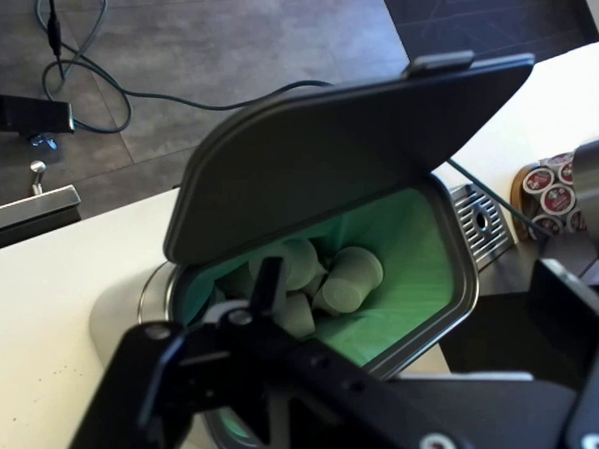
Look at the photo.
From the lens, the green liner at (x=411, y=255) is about 15.2 in away.
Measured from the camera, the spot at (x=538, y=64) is 36.4 in away.
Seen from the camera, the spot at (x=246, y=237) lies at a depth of 9.5 in.
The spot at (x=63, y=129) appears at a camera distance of 44.6 in.
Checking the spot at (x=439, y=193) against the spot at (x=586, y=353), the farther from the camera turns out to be the spot at (x=439, y=193).
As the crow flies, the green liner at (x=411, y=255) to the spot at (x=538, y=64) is 29.8 in.
